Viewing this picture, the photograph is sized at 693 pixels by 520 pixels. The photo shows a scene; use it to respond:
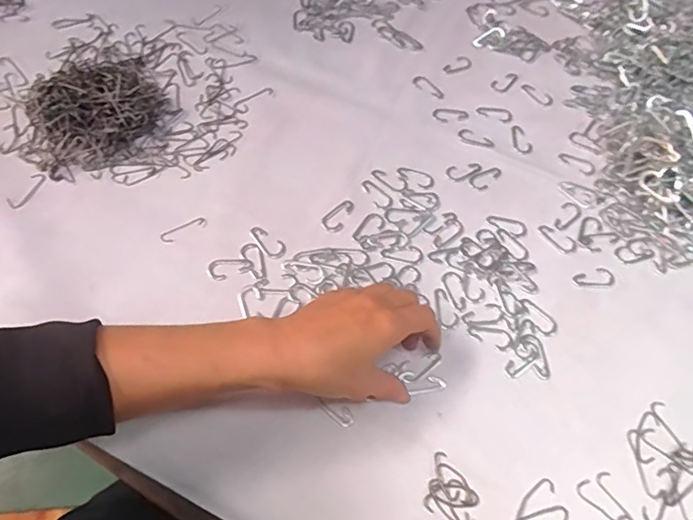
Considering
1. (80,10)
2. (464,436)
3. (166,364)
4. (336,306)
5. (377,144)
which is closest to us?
(166,364)

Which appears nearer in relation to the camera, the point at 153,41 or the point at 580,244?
the point at 580,244

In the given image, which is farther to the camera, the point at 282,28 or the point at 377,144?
the point at 282,28

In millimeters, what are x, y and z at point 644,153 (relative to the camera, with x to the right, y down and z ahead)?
(283, -101, 500)

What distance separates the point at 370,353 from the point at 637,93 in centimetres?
43.8

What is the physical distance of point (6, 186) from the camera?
0.460 metres

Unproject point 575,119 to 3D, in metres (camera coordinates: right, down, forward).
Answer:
(0.240, -0.147, 0.552)

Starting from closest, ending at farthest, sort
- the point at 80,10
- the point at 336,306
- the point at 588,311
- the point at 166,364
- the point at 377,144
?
the point at 166,364, the point at 336,306, the point at 588,311, the point at 377,144, the point at 80,10

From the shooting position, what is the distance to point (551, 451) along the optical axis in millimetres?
386

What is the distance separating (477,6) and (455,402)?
47.5cm

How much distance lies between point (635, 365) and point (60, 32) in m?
0.647

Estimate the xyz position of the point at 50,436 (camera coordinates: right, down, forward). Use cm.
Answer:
(-17.3, 10.3, 30.8)

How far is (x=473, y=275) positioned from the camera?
45.2 cm

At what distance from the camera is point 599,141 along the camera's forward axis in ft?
1.759

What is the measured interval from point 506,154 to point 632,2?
254 mm

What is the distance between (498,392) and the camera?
40.5 centimetres

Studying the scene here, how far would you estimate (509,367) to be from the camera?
0.416 meters

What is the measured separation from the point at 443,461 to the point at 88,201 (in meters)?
0.369

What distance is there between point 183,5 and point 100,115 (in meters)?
0.199

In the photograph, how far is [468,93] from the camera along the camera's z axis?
56.1 centimetres

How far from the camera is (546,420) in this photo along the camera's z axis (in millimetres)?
397

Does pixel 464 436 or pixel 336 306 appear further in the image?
pixel 464 436

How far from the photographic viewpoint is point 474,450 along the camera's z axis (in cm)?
38.3
